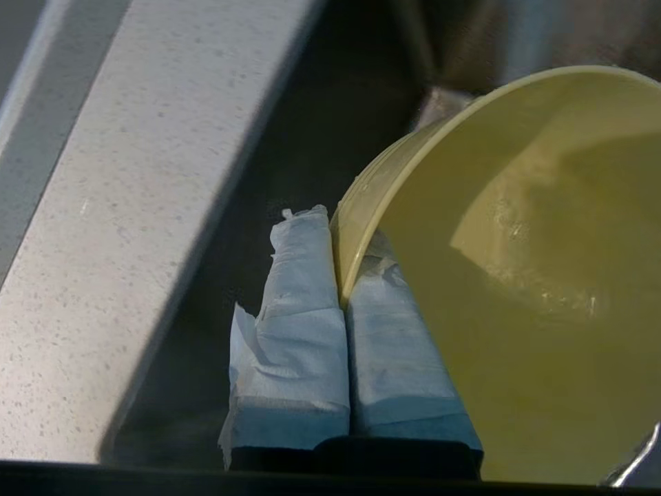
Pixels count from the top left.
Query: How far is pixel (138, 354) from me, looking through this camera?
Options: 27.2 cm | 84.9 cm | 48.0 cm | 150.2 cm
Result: 27.2 cm
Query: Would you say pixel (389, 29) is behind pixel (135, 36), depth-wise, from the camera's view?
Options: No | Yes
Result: Yes
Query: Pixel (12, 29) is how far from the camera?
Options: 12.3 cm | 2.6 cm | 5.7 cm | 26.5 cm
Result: 26.5 cm
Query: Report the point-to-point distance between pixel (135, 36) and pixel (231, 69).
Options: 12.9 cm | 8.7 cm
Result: 8.7 cm
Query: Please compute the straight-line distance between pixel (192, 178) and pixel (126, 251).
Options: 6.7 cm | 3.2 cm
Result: 6.7 cm
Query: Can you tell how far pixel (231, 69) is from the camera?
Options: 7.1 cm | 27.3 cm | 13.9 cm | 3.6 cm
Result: 27.3 cm
